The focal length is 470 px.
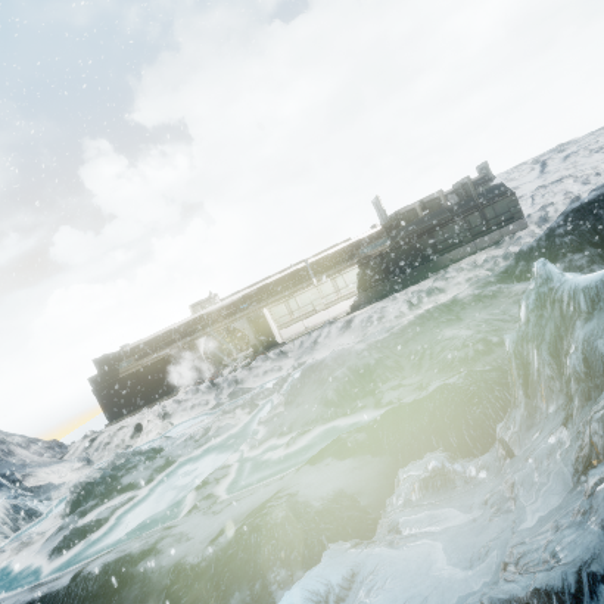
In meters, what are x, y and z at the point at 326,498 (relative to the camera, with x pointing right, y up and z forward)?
(0.47, -3.85, 8.87)

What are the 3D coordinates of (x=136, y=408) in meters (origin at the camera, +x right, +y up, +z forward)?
(-12.16, -7.94, 33.71)

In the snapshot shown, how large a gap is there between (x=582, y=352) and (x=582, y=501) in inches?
68.9

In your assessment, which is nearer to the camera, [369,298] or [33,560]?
[33,560]

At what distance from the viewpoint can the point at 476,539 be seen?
5.03 meters

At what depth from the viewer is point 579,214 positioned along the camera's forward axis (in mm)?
20318

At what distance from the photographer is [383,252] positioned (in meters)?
32.5

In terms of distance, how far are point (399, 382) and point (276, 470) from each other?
472 centimetres

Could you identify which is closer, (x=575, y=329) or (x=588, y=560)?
(x=588, y=560)

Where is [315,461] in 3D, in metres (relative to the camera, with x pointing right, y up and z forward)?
(0.33, -3.92, 11.17)

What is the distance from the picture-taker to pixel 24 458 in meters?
28.3

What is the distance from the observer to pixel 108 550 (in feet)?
42.5

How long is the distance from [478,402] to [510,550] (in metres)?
5.15

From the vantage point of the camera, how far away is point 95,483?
1823 cm

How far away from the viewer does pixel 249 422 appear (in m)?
20.3

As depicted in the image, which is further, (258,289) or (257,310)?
(258,289)

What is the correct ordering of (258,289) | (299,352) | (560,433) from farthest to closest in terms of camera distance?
(258,289)
(299,352)
(560,433)

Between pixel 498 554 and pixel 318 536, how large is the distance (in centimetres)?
408

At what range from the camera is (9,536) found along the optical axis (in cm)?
1885

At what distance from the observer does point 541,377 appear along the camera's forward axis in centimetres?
542

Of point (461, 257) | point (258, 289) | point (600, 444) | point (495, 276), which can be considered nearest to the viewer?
point (600, 444)

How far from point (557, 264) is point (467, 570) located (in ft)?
56.6

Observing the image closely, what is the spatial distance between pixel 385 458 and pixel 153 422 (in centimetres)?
2157
